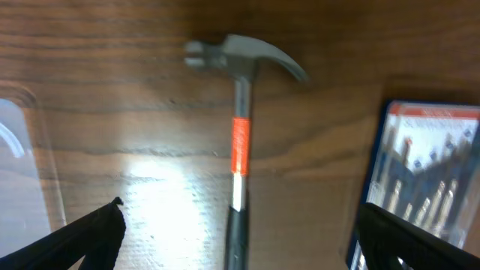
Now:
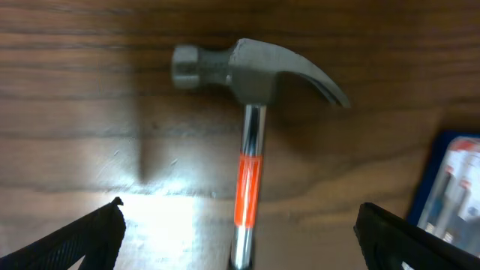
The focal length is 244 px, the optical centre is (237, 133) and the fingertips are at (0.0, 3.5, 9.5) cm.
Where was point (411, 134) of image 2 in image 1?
[362, 104]
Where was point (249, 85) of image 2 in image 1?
[238, 67]
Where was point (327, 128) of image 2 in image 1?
[297, 100]
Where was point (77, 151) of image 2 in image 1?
[117, 122]
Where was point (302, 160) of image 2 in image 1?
[281, 125]
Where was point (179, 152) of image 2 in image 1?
[190, 121]
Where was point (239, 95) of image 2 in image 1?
[231, 74]
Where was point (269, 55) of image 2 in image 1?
[250, 45]
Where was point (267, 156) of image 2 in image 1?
[254, 123]
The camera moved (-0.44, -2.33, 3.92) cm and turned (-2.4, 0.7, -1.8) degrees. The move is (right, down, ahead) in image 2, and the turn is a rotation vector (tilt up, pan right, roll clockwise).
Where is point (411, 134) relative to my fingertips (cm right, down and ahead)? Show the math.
Match in image 1: (362, 104)
Lens distortion: small
Without the rotation = (362, 104) rotated by (2.4, -0.7, 1.8) degrees = (360, 98)
Parallax in x = 360 − 411 = -51 px
Pixels from centre = 360 − 237 = 123 px
Depth = (focal length × move right − pixels from centre × move ahead) / parallax = (244 × (-0.44) − 123 × 3.92) / (-51) = (-107.36 − 482.16) / (-51) = -589.52 / (-51) = 11.6 cm
Right of the camera = (x − centre x) × depth / focal length = (411 − 237) × 11.6 / 244 = 8.3 cm
Down from the camera = (y − centre y) × depth / focal length = (134 − 133) × 11.6 / 244 = 0.0 cm
From the fingertips = (right, down, depth) − fingertips = (8.3, 0.0, 11.6) − (0.0, 3.5, 9.5) = (8.3, -3.5, 2.1) cm
Is that point where the fingertips would close? no
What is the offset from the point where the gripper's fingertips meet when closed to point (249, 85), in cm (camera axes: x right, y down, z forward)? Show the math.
Match in image 1: (238, 67)
Lens distortion: small
Without the rotation = (238, 67) rotated by (2.4, -0.7, 1.8) degrees = (237, 56)
Parallax in y = 56 − 85 = -29 px
Pixels from centre = 56 − 133 = -77 px
Depth = (focal length × move down − pixels from centre × move ahead) / parallax = (244 × (-2.33) − (-77) × 3.92) / (-29) = (-568.52 − (-301.84)) / (-29) = -266.68 / (-29) = 9.2 cm
Right of the camera = (x − centre x) × depth / focal length = (249 − 237) × 9.2 / 244 = 0.5 cm
Down from the camera = (y − centre y) × depth / focal length = (85 − 133) × 9.2 / 244 = -1.8 cm
From the fingertips = (right, down, depth) − fingertips = (0.5, -1.8, 9.2) − (0.0, 3.5, 9.5) = (0.5, -5.3, -0.3) cm
Is that point where the fingertips would close? no
